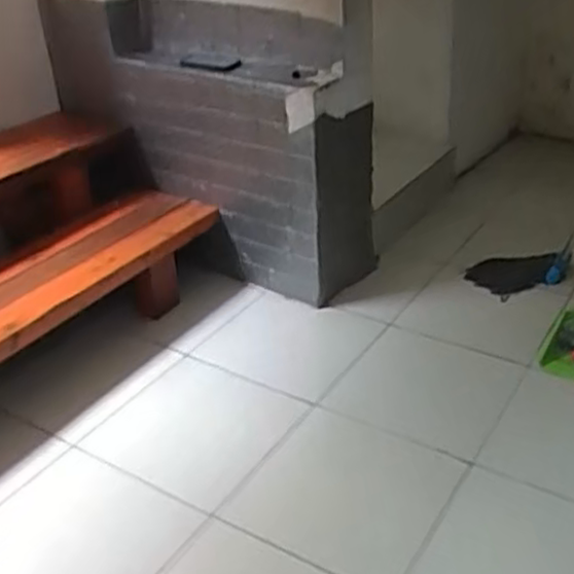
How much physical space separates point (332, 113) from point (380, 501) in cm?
88.8

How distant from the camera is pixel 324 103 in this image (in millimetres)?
1785

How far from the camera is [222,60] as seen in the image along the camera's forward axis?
1.868 meters

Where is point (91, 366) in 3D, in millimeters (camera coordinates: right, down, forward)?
(-506, 205, 1996)

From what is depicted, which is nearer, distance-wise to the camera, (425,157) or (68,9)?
(68,9)

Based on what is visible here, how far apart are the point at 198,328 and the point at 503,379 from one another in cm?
79.0

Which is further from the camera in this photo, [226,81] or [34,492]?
[226,81]

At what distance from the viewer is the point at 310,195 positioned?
1.905 m

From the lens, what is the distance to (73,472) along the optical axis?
166.1 cm

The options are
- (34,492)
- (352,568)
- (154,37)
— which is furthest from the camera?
(154,37)

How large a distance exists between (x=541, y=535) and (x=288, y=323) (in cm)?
85.9

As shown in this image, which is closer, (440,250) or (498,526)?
(498,526)

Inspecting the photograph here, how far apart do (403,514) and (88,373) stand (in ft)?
2.983

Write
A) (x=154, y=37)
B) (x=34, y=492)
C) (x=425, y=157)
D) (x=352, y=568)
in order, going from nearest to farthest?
(x=352, y=568) < (x=34, y=492) < (x=154, y=37) < (x=425, y=157)

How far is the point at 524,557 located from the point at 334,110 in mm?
1049

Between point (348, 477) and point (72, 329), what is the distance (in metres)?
0.881

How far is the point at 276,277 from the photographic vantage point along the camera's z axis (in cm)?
211.3

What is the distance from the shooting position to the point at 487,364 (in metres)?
1.835

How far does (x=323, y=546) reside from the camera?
1456 millimetres

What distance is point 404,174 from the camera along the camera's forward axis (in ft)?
7.501

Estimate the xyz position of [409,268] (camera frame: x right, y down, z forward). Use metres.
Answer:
(0.356, -0.052, 2.191)

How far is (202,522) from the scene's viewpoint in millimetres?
1531

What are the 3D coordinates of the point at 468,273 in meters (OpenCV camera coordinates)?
(0.521, -0.040, 2.164)
